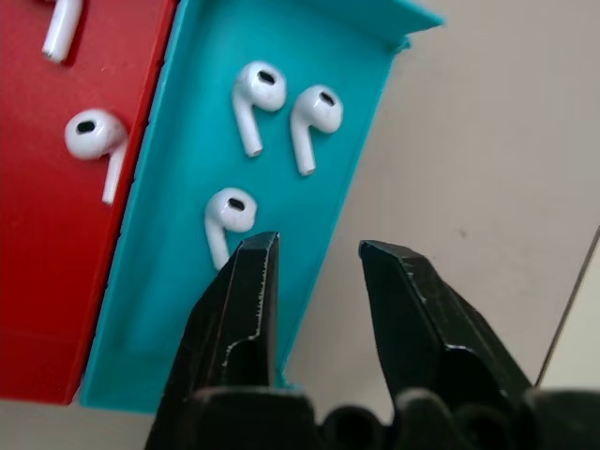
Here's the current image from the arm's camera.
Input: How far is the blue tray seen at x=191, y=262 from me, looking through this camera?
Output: ~5.1 in
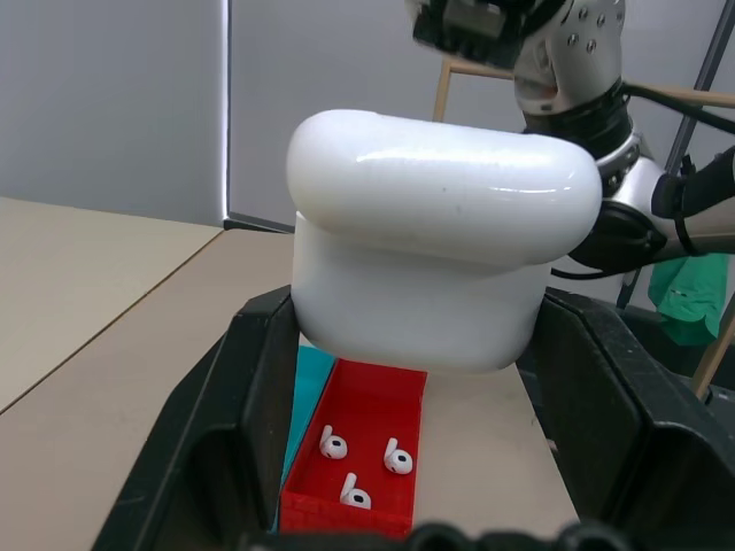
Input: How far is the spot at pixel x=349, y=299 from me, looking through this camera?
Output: ~3.5 in
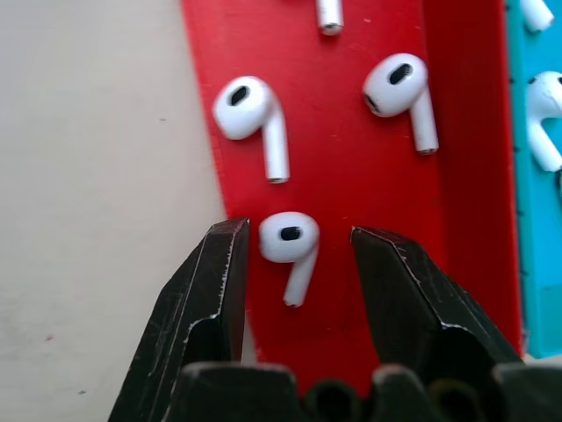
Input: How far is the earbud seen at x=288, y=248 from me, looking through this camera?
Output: ~4.1 in
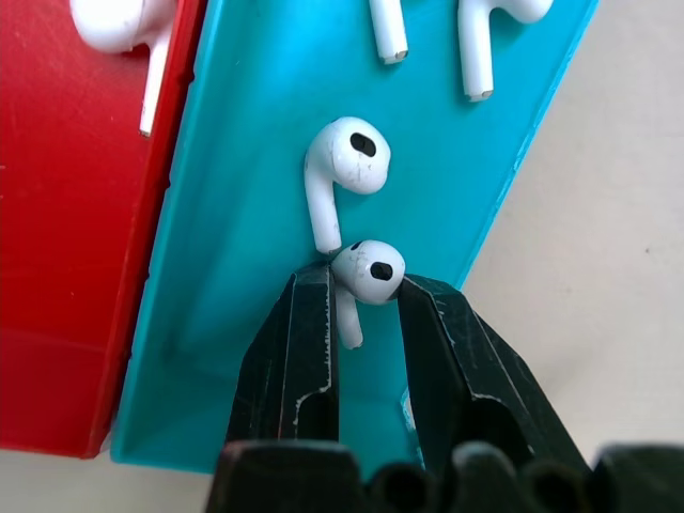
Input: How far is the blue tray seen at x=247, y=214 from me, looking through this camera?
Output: ~3.9 in
